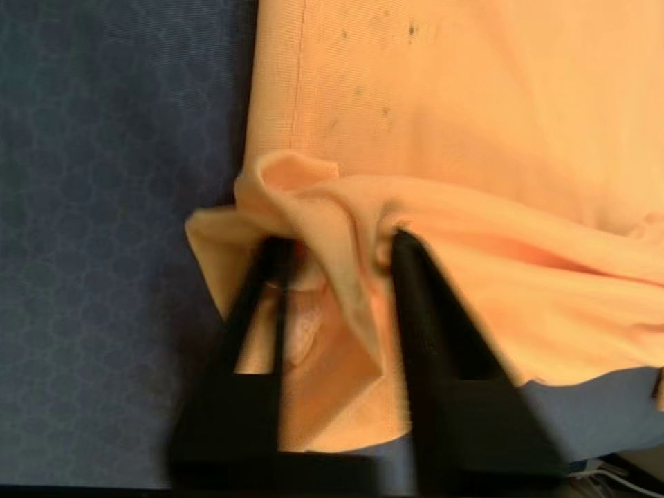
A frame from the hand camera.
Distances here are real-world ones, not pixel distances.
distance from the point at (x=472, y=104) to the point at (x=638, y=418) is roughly 37 centimetres
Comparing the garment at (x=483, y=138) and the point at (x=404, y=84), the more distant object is the garment at (x=483, y=138).
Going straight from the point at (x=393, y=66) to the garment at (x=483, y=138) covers 5 centimetres.
